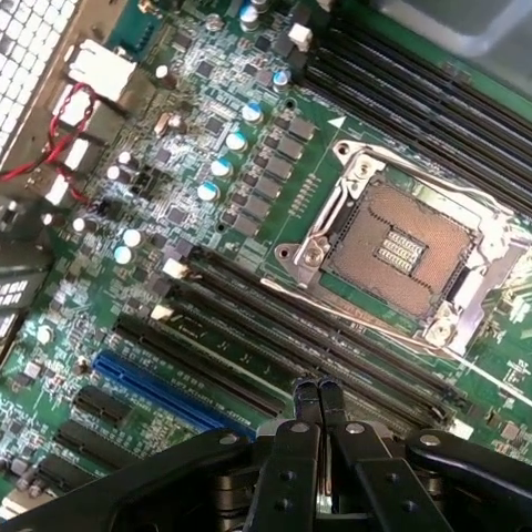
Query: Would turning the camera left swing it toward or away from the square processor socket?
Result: away from
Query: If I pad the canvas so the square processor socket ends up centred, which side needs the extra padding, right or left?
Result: right
